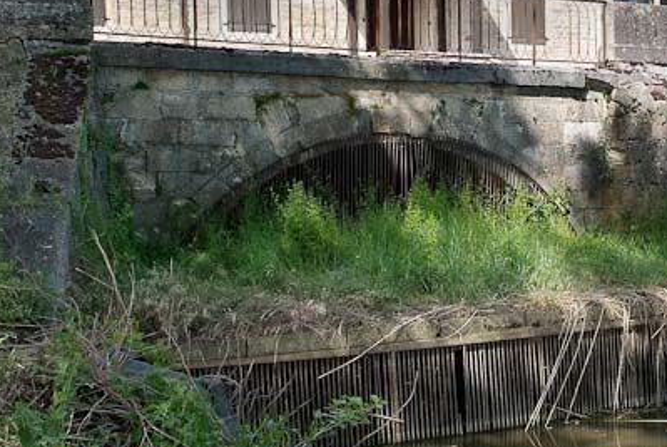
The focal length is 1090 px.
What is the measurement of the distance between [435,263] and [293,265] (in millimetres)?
1313

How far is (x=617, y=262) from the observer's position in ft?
35.2

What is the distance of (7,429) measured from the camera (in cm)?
471

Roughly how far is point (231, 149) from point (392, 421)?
11.9 ft

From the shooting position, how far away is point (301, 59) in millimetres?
11380

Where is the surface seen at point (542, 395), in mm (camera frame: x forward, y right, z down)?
(9281, 1797, 1485)

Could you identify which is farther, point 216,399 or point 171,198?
point 171,198

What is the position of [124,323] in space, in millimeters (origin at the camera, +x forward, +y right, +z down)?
(6356, -1176, 568)

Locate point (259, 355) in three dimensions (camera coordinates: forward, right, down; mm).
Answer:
(8237, -540, 983)

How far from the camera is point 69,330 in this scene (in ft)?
18.1

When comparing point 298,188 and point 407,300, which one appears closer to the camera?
point 407,300

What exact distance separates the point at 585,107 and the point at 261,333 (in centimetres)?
644

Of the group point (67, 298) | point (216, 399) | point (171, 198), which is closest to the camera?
point (216, 399)

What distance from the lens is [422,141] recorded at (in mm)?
12346

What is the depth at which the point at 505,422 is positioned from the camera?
367 inches

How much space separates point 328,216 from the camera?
11.4m

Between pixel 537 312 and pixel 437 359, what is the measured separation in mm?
997

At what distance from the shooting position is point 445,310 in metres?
8.98

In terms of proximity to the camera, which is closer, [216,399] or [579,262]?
[216,399]

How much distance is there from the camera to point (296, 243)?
1066cm

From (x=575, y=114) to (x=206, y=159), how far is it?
468 cm

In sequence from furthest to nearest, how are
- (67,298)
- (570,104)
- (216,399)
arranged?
(570,104), (67,298), (216,399)

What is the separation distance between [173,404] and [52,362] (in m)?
0.74
